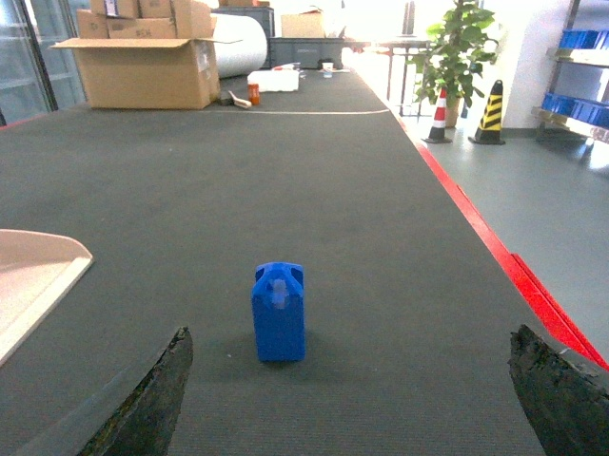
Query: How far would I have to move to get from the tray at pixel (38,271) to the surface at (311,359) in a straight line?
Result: 387 millimetres
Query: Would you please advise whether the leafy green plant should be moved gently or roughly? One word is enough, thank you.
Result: Gently
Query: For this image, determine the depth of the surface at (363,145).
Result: 1034 millimetres
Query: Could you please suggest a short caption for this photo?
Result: Blue object on a dark work surface
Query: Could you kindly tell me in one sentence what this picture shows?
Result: A small upright blue object stands on a dark grey surface between two black gripper fingers, with cardboard boxes, a leafy plant and striped cones in the background.
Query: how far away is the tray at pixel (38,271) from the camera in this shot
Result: 495 millimetres
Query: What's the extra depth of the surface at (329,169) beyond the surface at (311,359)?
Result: 505 millimetres
